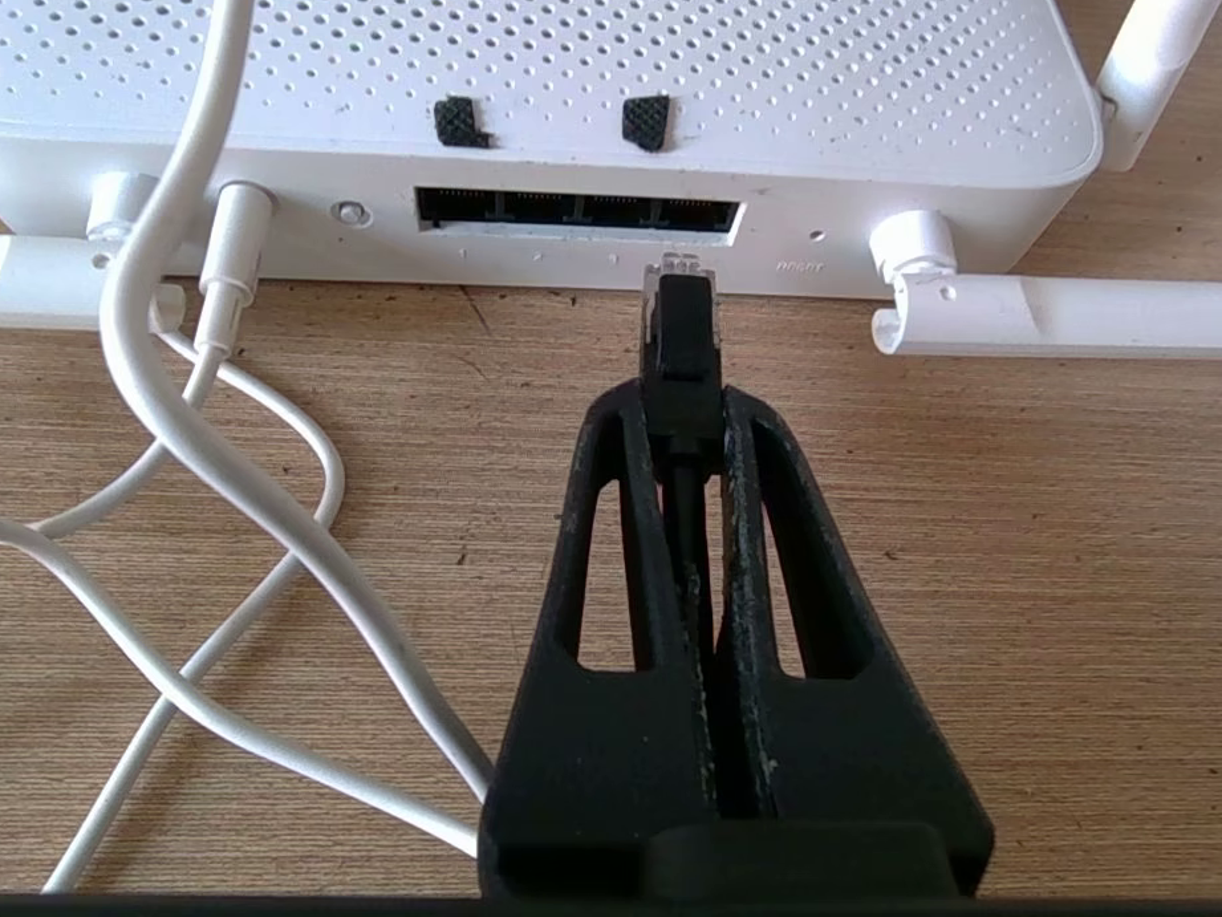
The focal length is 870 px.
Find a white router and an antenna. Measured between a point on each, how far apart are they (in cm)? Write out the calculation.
White router: pixel (827, 125), depth ~ 14.7 cm
Antenna: pixel (1174, 5), depth ~ 15.4 cm
Gap across the image ~ 7.0 cm
Depth gap = 15.4 - 14.7 = 0.7 cm
Total distance = sqrt(gap across the image**2 + depth gap**2) = sqrt(7.0**2 + 0.7**2) = 7.0 cm
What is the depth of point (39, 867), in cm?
11.8
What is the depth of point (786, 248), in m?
0.158
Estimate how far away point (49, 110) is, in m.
0.132
